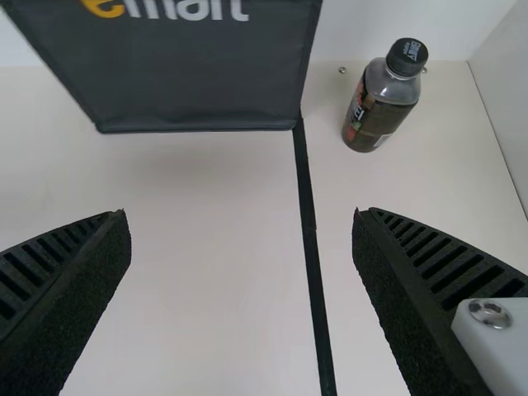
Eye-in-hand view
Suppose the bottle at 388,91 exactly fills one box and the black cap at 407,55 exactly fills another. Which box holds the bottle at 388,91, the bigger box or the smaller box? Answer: the bigger box
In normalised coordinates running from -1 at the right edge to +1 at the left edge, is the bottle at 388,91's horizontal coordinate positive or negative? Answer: negative
